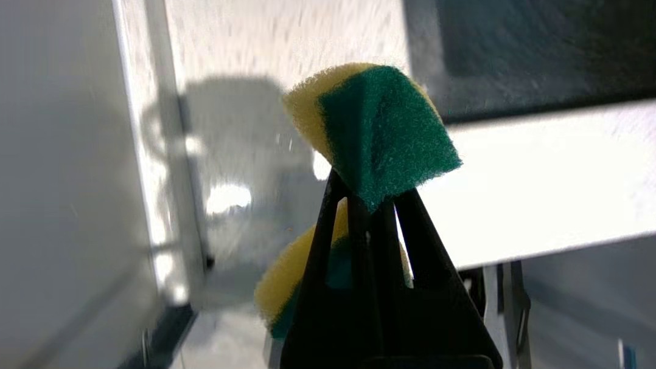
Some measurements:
Who's farther from the camera here, the spot at (633, 204) or the spot at (584, 100)?
The spot at (584, 100)
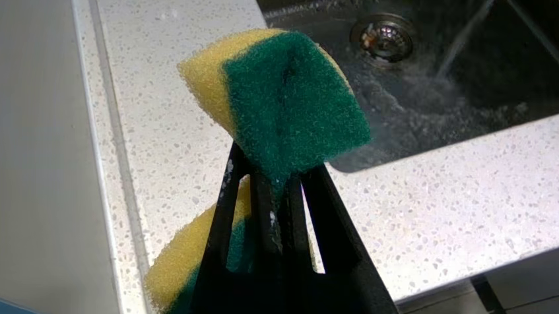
Who's farther from the camera here, the spot at (203, 6) or the spot at (66, 4)?
The spot at (203, 6)
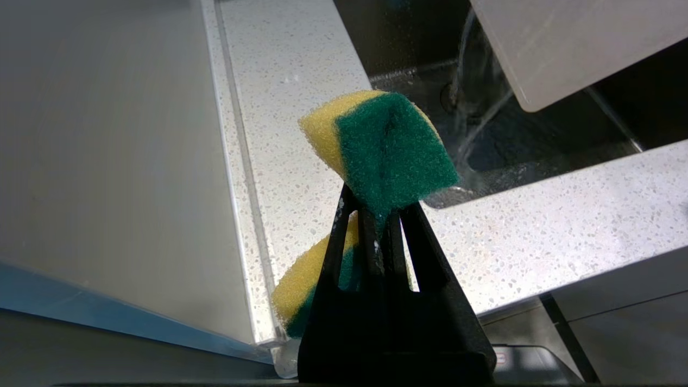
Who's farther from the camera here, the spot at (444, 222) or the spot at (383, 49)?
The spot at (383, 49)
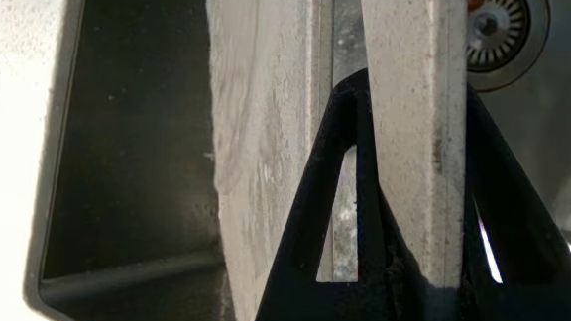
Who's farther from the camera here, the spot at (111, 221) or the spot at (565, 114)?
The spot at (111, 221)
